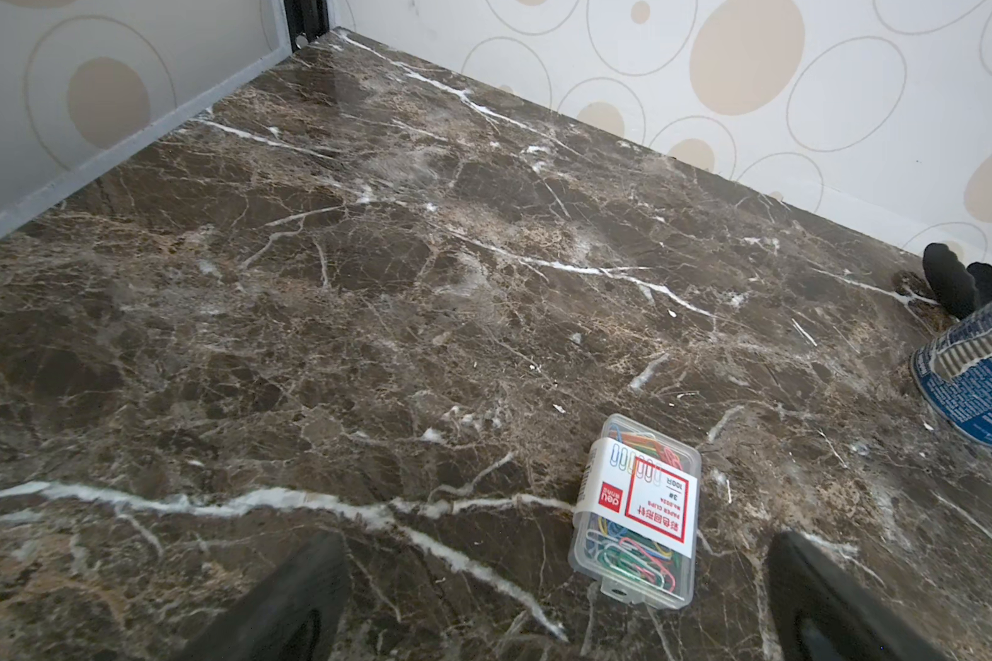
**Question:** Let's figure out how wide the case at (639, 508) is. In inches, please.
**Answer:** I'd say 2.2 inches.

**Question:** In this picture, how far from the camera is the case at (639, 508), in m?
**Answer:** Somewhere near 0.189 metres.

